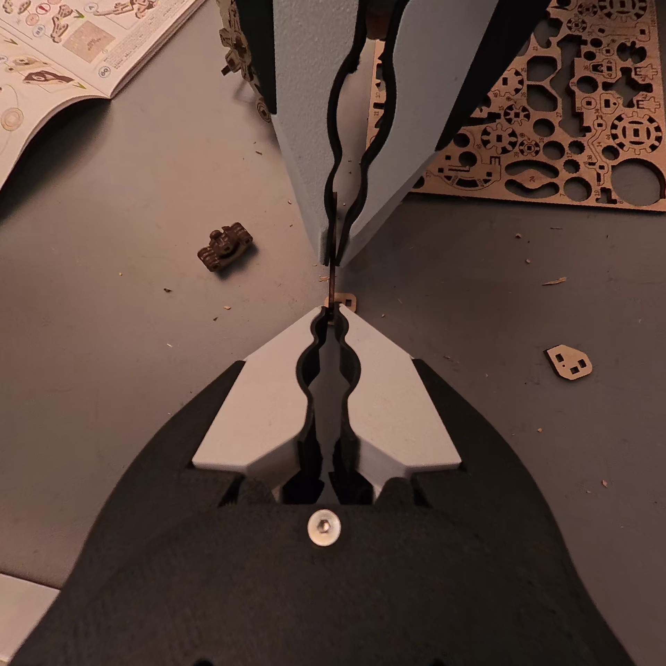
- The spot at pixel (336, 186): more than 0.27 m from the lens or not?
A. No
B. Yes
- A. No
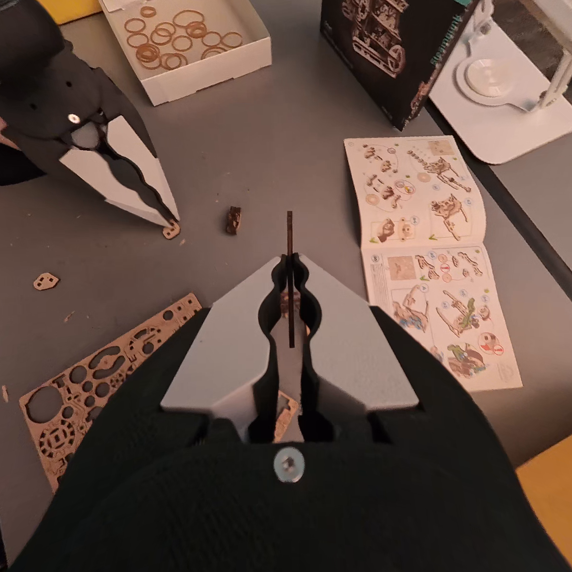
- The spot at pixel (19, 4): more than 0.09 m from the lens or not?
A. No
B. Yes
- B. Yes
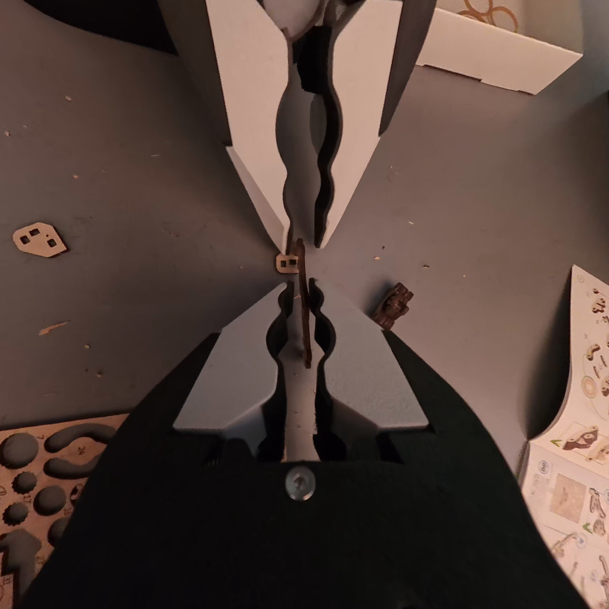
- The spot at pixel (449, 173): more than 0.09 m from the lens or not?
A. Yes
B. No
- A. Yes
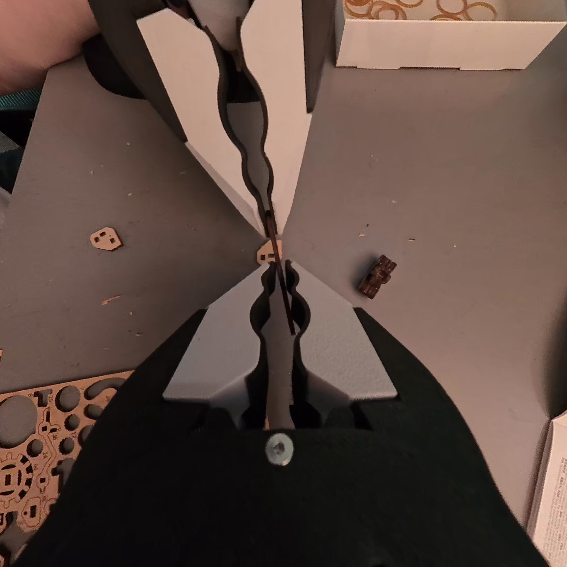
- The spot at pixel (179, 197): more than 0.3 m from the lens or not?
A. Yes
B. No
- B. No
